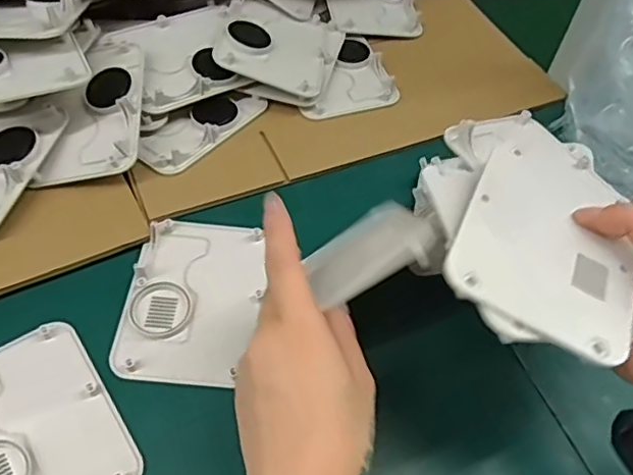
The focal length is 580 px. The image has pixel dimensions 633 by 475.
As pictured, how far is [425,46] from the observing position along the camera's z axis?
1.948 ft

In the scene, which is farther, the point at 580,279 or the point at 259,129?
the point at 259,129

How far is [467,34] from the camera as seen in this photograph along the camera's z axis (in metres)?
0.61

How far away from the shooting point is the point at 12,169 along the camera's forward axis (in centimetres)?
43.4

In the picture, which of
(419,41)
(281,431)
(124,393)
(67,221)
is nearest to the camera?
(281,431)

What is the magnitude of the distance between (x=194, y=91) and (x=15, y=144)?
14.2 cm

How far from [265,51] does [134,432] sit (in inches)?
13.14

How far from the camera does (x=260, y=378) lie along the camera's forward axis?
0.902 feet

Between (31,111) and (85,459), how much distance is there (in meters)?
0.27

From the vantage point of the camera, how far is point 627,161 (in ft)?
1.55

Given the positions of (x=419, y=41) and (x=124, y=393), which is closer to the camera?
(x=124, y=393)

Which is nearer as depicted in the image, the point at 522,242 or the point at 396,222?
the point at 522,242

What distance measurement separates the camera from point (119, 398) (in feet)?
1.23

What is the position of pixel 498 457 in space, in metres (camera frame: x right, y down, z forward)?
(0.118, 0.142, 0.378)

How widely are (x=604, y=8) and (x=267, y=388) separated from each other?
1.489ft

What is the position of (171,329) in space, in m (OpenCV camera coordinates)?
(-0.099, 0.063, 0.406)

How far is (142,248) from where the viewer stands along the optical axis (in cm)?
43.6

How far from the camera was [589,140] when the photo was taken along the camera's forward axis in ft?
1.63

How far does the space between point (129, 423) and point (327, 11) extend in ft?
1.45

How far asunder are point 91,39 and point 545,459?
487 millimetres

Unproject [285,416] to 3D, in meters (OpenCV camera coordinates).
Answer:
(-0.014, 0.081, 0.269)

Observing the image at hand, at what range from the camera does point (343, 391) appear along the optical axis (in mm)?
276

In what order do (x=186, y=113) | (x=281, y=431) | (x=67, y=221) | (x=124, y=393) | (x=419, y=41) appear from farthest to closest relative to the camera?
(x=419, y=41) → (x=186, y=113) → (x=67, y=221) → (x=124, y=393) → (x=281, y=431)
